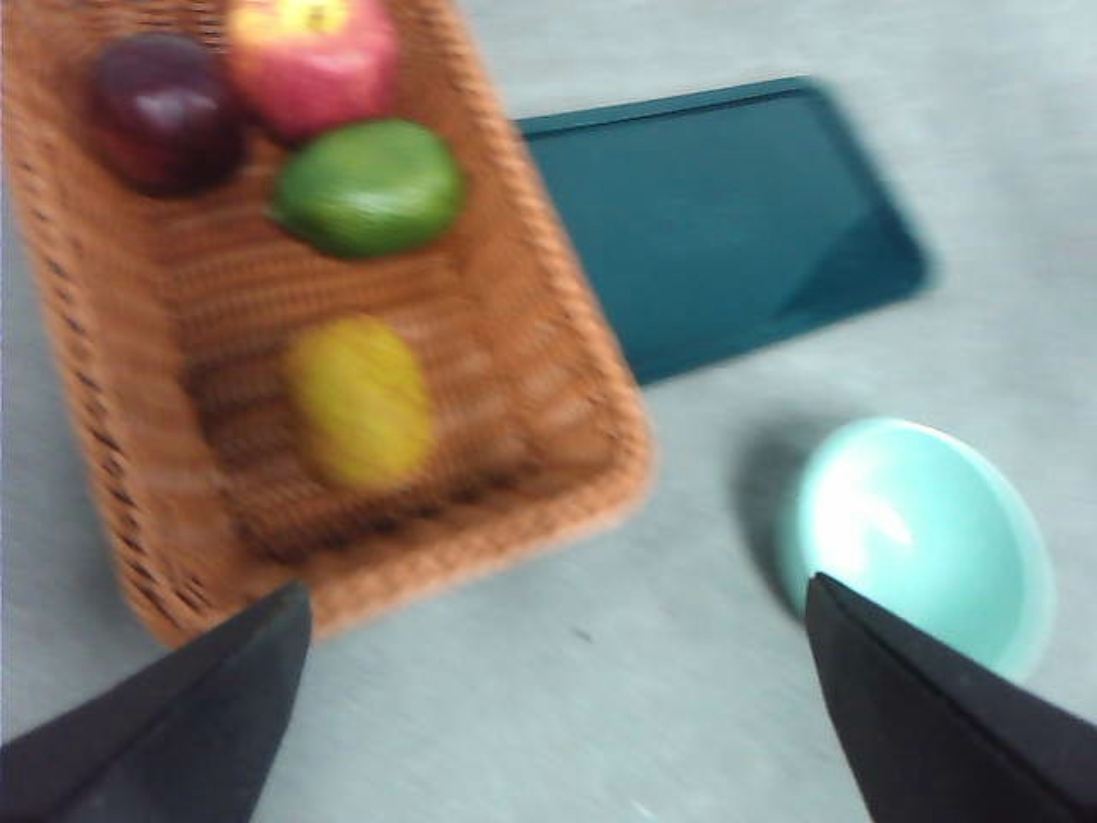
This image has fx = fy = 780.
Width across the small oval brownish-orange fruit @ (357, 403), please. Round it. -> Around 5 cm across.
Set the gripper width for the green fruit @ (372, 187): how wide is it? Round it. -> It measures about 5 cm.
What's the physical length of the green fruit @ (372, 187)? Round it. -> 8 cm end to end.
Please compute the straight-line distance between the brown woven wicker basket @ (583, 367) and the small oval brownish-orange fruit @ (357, 403). Round it. -> 9 cm or so.
